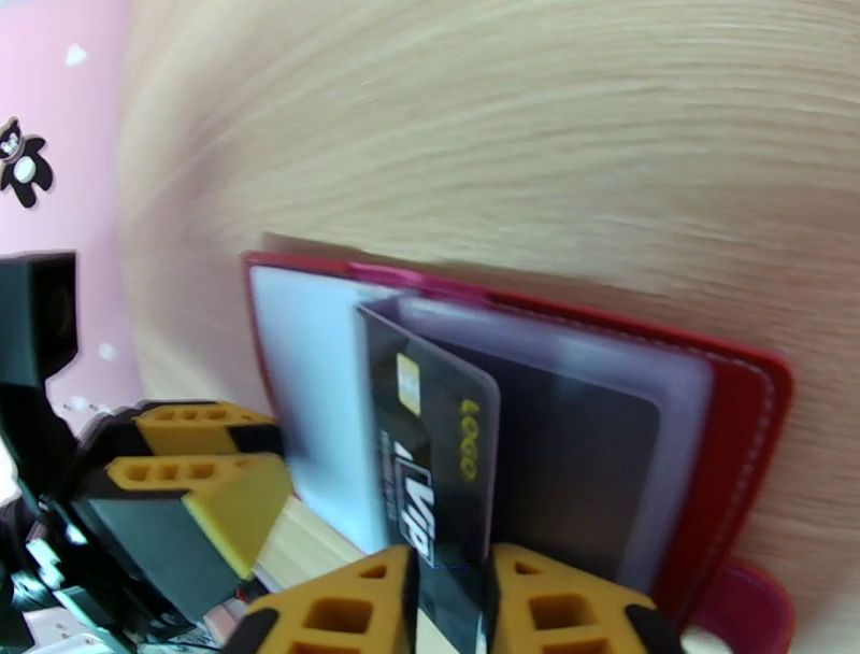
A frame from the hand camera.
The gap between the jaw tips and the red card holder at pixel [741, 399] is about 6.7 cm.
